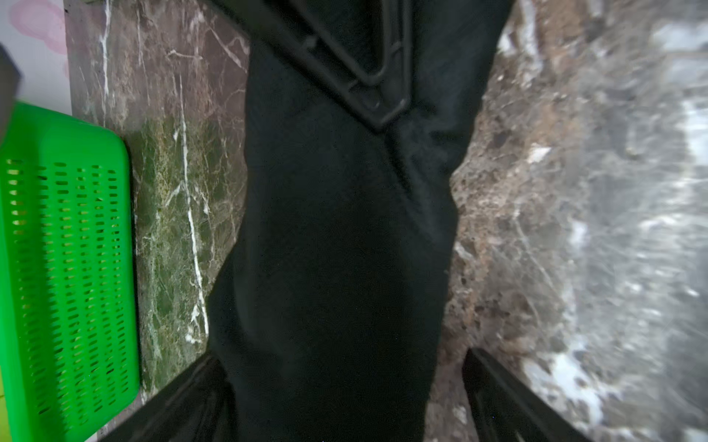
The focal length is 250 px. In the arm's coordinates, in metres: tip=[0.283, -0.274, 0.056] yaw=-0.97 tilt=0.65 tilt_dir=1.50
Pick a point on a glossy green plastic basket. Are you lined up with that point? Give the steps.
Glossy green plastic basket: at (67, 300)
Going straight down, the gripper lands at: (392, 312)
Error right in the image ≈ -0.284 m
Error up in the image ≈ -0.026 m (as if seen from straight overhead; perspective puts the point's pixel above the landing spot)
Image right, in the arm's axes = (cos(yaw), sin(yaw)) = (cos(-0.97), sin(-0.97)) = (0.565, -0.825)
Image up, in the arm's axes = (-sin(yaw), cos(yaw)) = (0.825, 0.565)
Move = error right × image right + error up × image up = -0.284 × (0.565, -0.825) + (-0.026) × (0.825, 0.565) = (-0.182, 0.220) m
Goal = tip + move = (0.283, -0.274) + (-0.182, 0.220) = (0.101, -0.054) m
Length of the move = √((-0.182)² + 0.220²) = 0.286 m
Lined up (within 0.02 m)? 0.286 ≥ 0.02, so no
